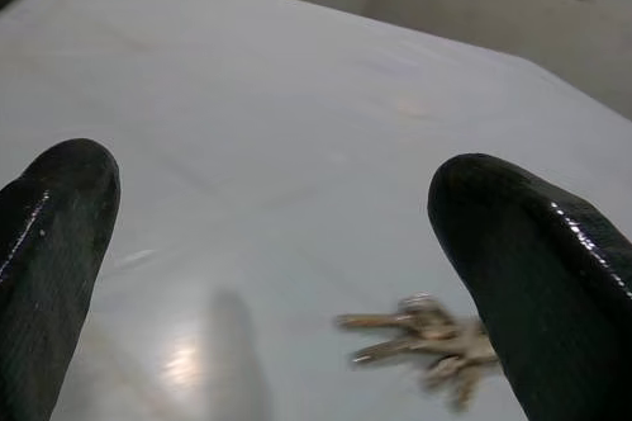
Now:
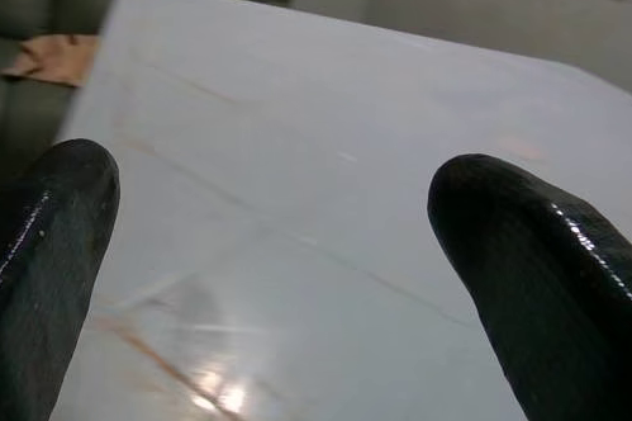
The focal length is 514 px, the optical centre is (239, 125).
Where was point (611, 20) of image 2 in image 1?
[575, 20]
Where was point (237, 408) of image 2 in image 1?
hidden
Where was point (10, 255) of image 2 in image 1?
on the gripper
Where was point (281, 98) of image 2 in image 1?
[192, 49]
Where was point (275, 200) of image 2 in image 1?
[133, 115]
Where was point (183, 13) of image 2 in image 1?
out of view
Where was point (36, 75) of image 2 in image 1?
hidden
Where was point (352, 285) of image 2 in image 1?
[165, 175]
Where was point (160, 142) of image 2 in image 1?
[51, 65]
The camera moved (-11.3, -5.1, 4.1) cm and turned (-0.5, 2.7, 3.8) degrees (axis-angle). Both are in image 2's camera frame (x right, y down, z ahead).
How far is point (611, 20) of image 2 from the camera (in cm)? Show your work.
Same point in image 1: (575, 20)
Lens distortion: small
Corrected for the turn = (575, 20) rotated by (0.5, -2.7, -3.8) degrees = (535, -2)
Shift in x = 535 - 611 = -76 px
Pixels from centre = 535 - 239 = 296 px
Depth = (focal length × move right - pixels from centre × move ahead) / shift = (514 × (-11.3) - 296 × 4.1) / (-76) = (-5808.2 - 1213.6) / (-76) = -7021.8 / (-76) = 92.4 cm
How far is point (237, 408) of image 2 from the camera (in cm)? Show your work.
Same point in image 1: hidden, so can't triangulate
Estimated depth ≈ 18.7 cm
